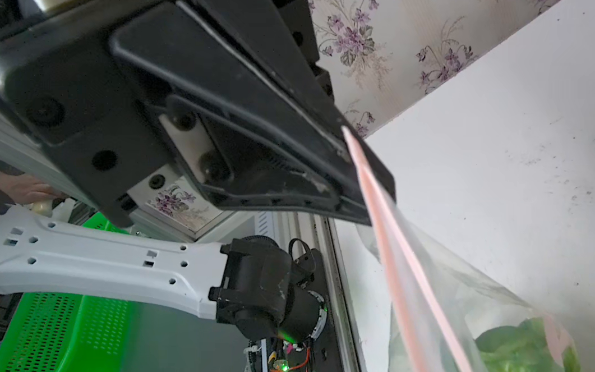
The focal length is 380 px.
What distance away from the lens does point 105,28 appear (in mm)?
115

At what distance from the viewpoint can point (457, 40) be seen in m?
0.621

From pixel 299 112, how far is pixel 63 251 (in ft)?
1.133

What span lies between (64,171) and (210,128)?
40 millimetres

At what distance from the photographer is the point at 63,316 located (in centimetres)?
92.3

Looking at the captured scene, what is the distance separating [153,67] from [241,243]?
1.084ft

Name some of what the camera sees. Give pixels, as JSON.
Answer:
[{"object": "chinese cabbages", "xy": [522, 367]}]

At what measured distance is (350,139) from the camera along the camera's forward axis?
0.100m

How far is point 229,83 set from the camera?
0.109 meters

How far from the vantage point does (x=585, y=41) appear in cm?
44.3

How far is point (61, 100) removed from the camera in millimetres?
117

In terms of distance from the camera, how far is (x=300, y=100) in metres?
0.106

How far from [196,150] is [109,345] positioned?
2.237 ft

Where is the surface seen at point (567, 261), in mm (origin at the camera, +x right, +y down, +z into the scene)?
(268, 69, 322)

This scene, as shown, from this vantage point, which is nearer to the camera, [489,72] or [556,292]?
[556,292]

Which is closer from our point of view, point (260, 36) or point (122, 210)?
point (260, 36)

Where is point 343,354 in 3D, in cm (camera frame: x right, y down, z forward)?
(5.6, 18.9, 44.3)

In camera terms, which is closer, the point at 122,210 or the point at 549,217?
the point at 122,210
